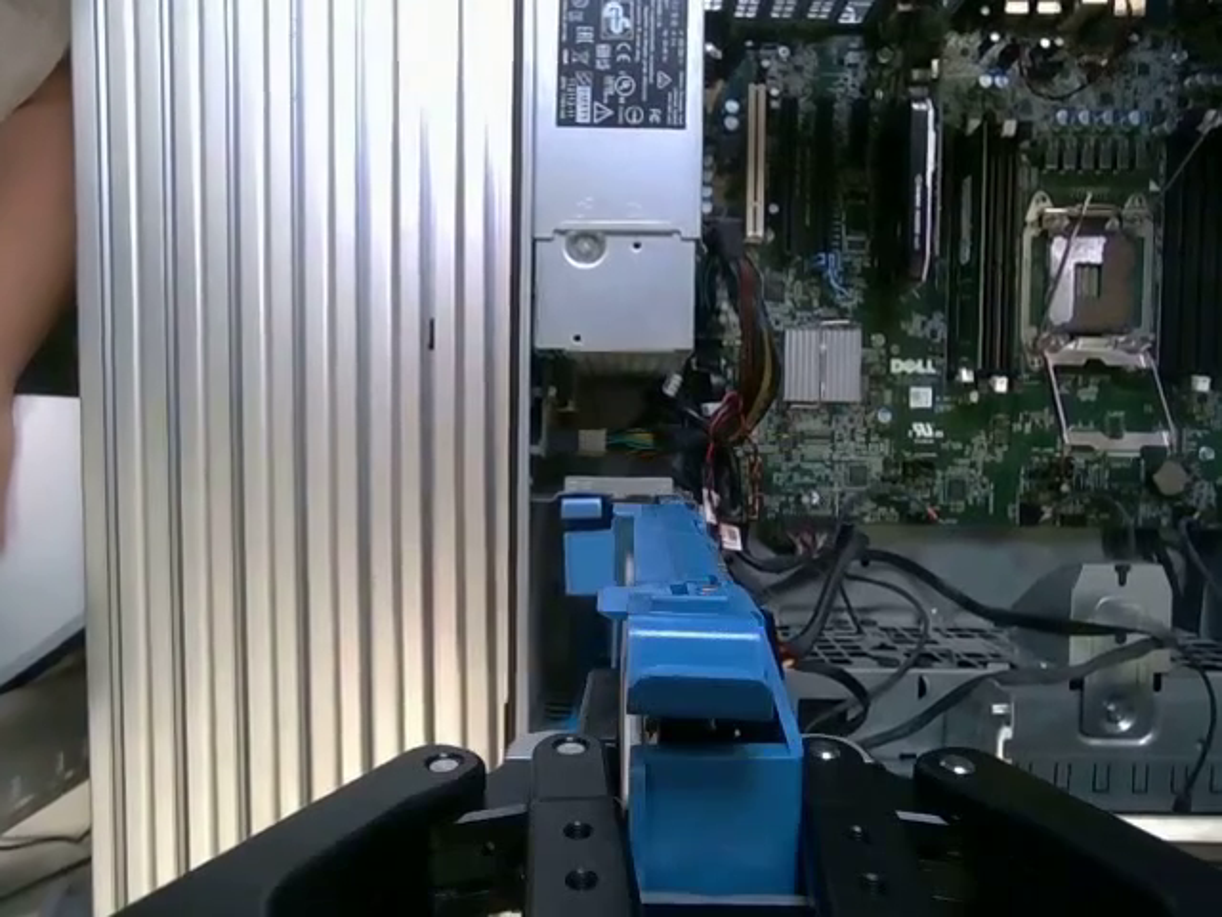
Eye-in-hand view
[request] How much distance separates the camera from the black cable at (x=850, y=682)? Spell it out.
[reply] Three hundred fifty-nine millimetres
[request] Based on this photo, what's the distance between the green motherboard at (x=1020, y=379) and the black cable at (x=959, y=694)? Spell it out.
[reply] One hundred ninety millimetres
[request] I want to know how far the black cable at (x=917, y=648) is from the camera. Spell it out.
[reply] Three hundred sixty-six millimetres
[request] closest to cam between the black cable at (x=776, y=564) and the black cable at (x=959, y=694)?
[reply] The black cable at (x=959, y=694)
